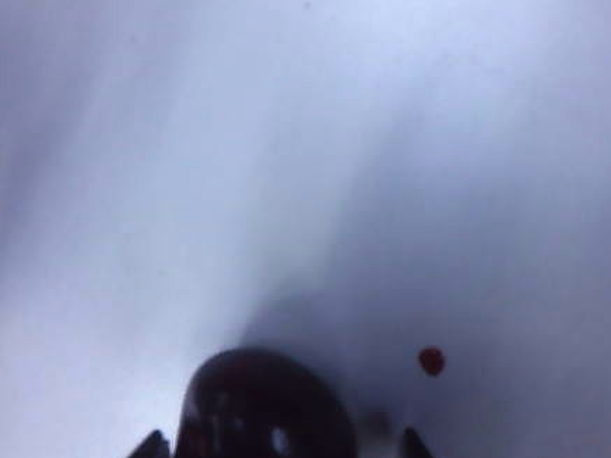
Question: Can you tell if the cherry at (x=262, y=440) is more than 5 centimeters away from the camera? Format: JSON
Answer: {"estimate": true}

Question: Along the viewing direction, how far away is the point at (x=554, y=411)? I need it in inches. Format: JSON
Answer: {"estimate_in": 4.1}

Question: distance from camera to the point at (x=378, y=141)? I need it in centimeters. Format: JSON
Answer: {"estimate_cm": 10.6}

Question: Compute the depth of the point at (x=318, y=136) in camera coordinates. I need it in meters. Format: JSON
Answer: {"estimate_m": 0.108}

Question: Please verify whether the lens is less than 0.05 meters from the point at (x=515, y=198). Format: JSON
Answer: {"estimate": false}

